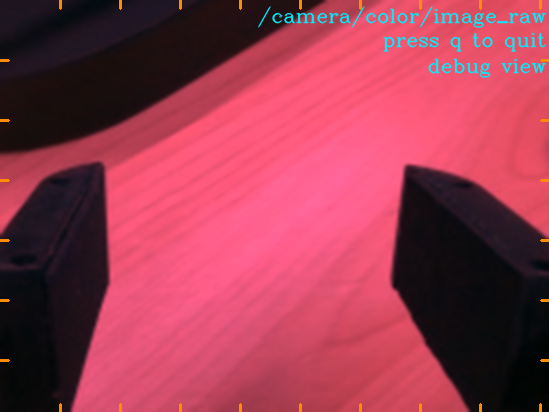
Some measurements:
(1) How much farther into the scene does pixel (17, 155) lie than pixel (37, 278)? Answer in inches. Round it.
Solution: 4
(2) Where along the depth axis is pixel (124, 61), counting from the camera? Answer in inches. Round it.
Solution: 7
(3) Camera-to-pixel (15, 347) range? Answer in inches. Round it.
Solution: 3
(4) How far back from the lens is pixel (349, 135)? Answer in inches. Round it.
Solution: 7
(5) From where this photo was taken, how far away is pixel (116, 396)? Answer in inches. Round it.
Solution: 5
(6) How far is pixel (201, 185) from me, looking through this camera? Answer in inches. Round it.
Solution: 7
